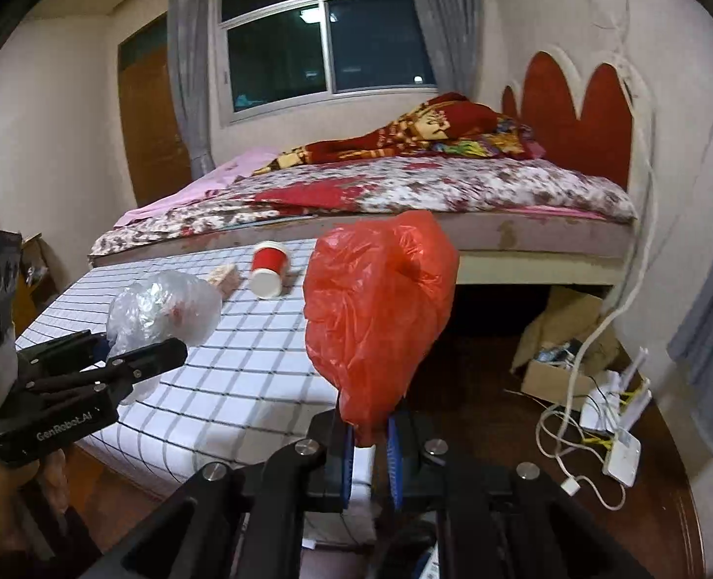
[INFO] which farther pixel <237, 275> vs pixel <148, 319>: pixel <237, 275>
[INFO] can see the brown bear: NO.
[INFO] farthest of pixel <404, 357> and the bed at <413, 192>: bed at <413, 192>
